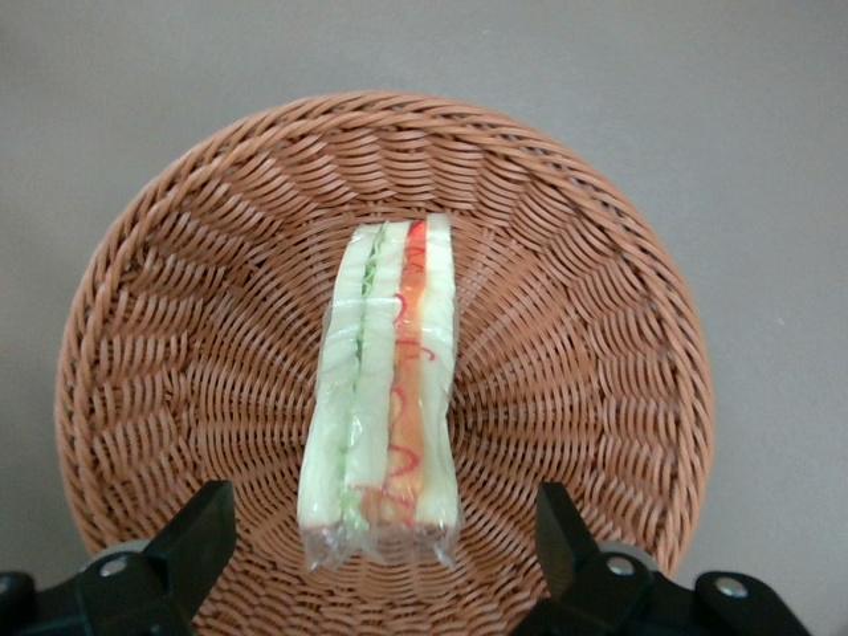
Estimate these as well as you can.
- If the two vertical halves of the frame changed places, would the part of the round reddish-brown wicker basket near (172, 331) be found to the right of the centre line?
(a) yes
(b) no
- a
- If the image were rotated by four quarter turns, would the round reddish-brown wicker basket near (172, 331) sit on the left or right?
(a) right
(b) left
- b
